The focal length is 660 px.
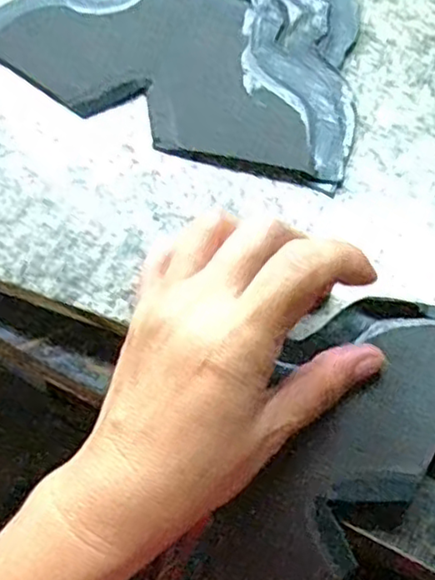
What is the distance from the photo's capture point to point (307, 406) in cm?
24.4

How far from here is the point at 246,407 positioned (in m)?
0.23

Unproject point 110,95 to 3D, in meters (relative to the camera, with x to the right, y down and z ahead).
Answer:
(-0.050, -0.093, 0.346)

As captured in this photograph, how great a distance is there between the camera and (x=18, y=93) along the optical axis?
35.4 centimetres

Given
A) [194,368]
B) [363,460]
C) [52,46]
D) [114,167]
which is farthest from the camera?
[52,46]

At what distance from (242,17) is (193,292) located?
0.553 feet

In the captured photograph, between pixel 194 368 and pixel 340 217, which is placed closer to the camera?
pixel 194 368

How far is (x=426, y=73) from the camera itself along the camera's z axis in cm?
33.0

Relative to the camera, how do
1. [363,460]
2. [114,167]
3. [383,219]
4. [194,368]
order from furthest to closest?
[114,167] > [383,219] > [363,460] > [194,368]

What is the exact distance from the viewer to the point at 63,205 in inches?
12.65

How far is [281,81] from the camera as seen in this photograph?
326 millimetres

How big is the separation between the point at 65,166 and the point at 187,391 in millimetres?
148

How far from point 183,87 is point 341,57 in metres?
0.08

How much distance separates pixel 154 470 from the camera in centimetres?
22.6

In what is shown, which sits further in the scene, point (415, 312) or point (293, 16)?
point (293, 16)

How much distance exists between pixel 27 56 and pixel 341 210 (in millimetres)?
181

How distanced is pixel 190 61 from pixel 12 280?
0.449ft

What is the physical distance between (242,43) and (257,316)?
0.17 m

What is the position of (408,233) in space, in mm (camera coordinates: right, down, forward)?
(85, -25, 291)

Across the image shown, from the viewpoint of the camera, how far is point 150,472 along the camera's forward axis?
22.6 centimetres

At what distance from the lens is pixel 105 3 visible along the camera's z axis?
14.46 inches

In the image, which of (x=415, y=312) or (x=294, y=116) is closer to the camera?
(x=415, y=312)

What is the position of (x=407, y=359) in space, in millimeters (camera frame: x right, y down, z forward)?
(78, 29, 262)
